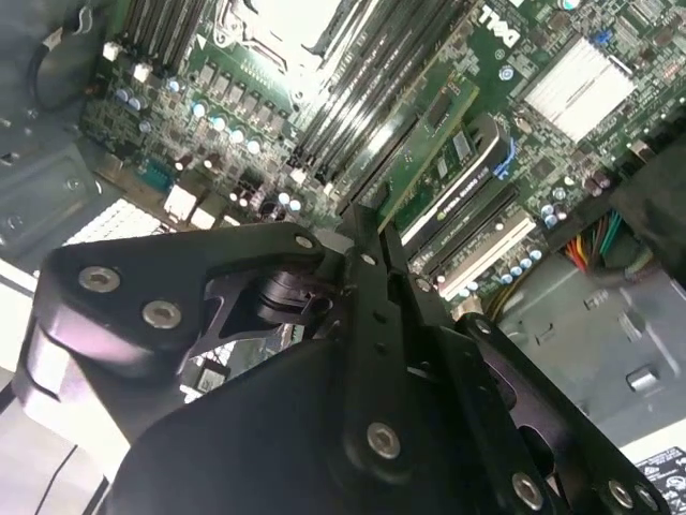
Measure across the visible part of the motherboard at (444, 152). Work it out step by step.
True size ≈ 33.8 cm
Endpoints: (110, 152), (639, 152)
Size in pixels = 639 - 110 = 529 px
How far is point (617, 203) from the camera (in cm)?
24.5
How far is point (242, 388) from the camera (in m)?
0.072
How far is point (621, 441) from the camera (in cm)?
19.8
